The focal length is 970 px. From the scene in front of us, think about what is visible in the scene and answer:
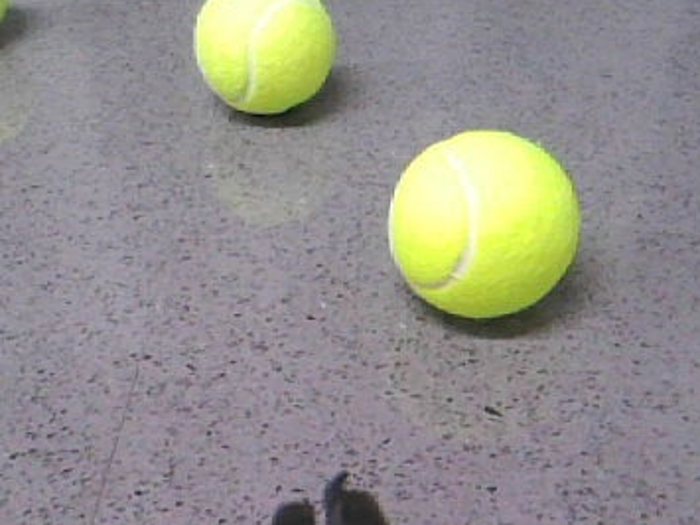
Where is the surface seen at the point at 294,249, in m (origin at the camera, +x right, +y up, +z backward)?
(-0.023, 0.005, -0.398)

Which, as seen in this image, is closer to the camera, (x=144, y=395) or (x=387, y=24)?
(x=144, y=395)

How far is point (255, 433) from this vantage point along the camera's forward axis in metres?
0.314

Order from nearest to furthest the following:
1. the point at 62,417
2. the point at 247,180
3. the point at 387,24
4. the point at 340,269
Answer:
the point at 62,417 → the point at 340,269 → the point at 247,180 → the point at 387,24

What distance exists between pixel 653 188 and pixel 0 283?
0.916ft

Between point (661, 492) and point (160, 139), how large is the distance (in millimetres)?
287

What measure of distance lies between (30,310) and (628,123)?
0.970 feet

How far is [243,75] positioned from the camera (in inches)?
18.05

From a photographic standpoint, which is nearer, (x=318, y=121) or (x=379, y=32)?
(x=318, y=121)

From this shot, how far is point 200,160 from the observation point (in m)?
0.455

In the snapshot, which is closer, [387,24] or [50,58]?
[50,58]

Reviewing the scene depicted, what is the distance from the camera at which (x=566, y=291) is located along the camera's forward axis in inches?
14.80

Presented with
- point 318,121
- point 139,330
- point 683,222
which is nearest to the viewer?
point 139,330

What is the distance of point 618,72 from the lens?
0.529 metres

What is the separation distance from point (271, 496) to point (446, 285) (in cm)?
9.6

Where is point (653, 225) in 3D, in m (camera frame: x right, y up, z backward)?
(0.126, 0.015, -0.411)

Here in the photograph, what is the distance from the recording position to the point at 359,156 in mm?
458

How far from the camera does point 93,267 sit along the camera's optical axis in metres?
0.387

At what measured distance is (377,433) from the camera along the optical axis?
0.314 meters

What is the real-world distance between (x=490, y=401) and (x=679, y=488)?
0.210 ft

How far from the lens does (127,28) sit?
0.581 m

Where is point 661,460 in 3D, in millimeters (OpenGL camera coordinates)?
(97, -62, -306)

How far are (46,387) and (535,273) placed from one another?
17.3cm
